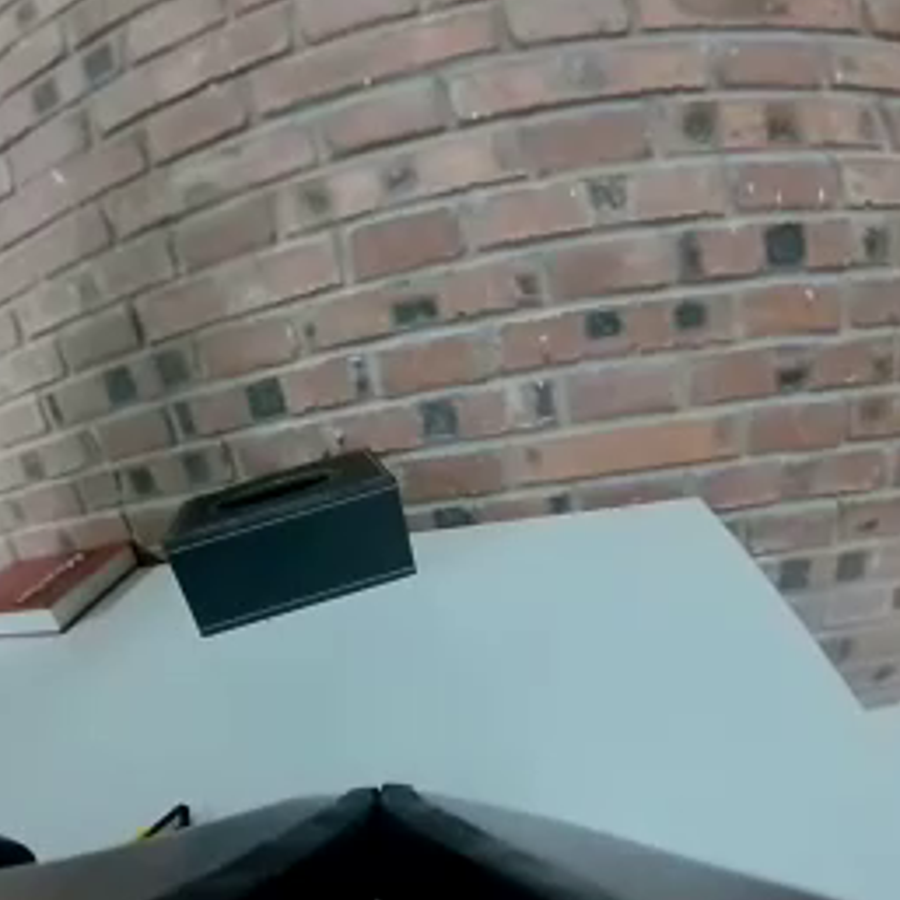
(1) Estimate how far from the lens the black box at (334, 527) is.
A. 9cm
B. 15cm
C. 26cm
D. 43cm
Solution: D. 43cm
